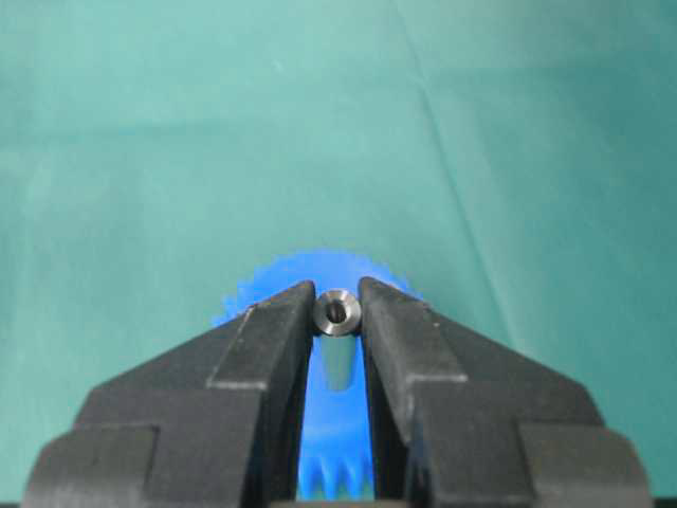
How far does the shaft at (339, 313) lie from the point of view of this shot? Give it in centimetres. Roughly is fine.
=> Somewhere near 16 cm.
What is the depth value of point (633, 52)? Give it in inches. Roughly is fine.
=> 14 in from the camera.
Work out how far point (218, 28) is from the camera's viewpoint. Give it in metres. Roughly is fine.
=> I'd say 0.38 m.
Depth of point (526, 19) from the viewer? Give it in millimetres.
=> Around 363 mm.
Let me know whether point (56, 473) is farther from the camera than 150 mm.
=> No.
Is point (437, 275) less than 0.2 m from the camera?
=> No.
